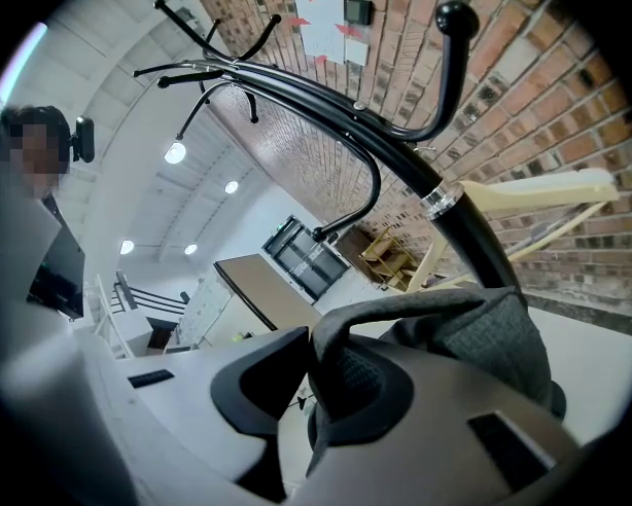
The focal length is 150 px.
distance camera to the spot at x=203, y=160	350 centimetres
depth of the spot at x=362, y=262	189 centimetres
the spot at x=211, y=190 vs the spot at x=294, y=148 farther	the spot at x=211, y=190
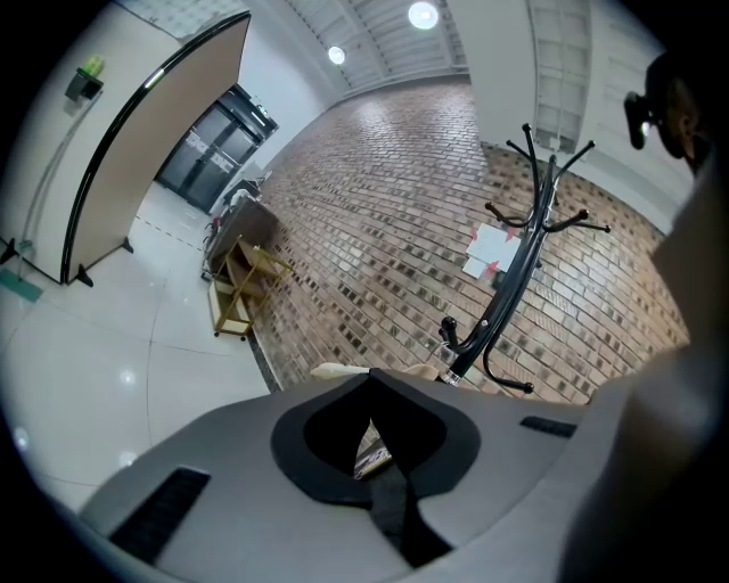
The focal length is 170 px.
distance camera to the rack near x=513, y=285	26 centimetres
depth of the spot at x=455, y=287	72 centimetres
the spot at x=513, y=261 vs the spot at x=381, y=232 farther	the spot at x=381, y=232
